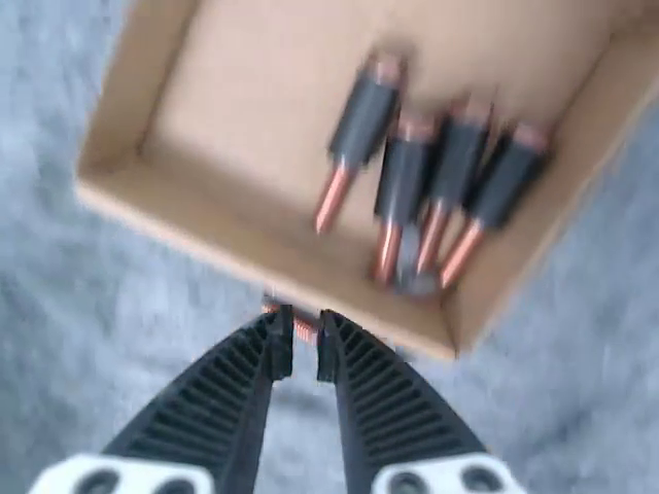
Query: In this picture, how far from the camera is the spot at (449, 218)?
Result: Roughly 19.2 cm from the viewpoint.
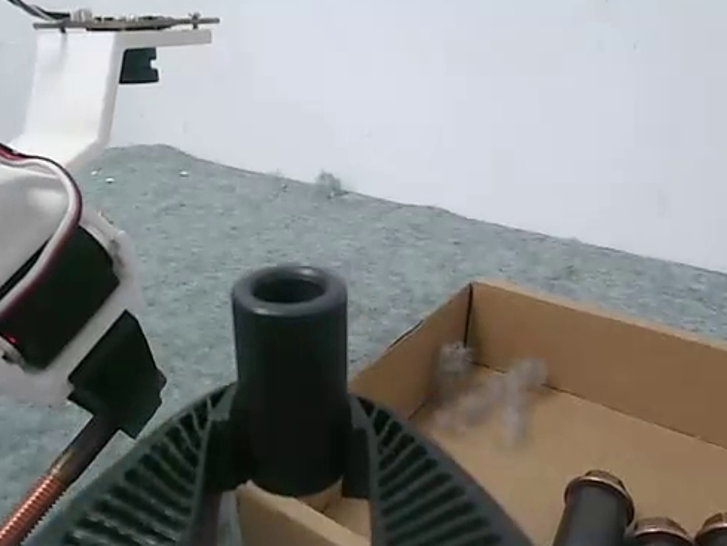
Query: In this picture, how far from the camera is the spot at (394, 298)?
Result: Roughly 39.7 cm from the viewpoint.
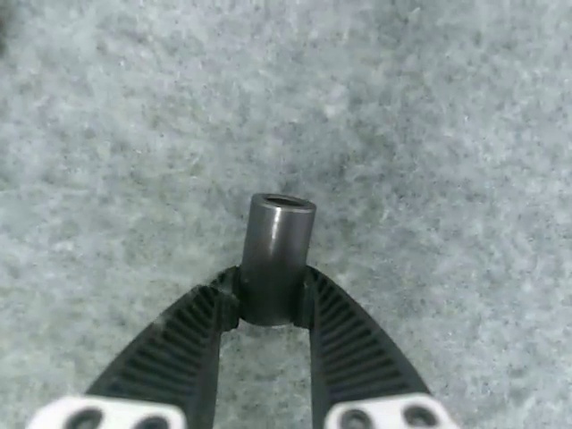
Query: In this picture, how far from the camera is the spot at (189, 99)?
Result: Roughly 13.3 cm from the viewpoint.
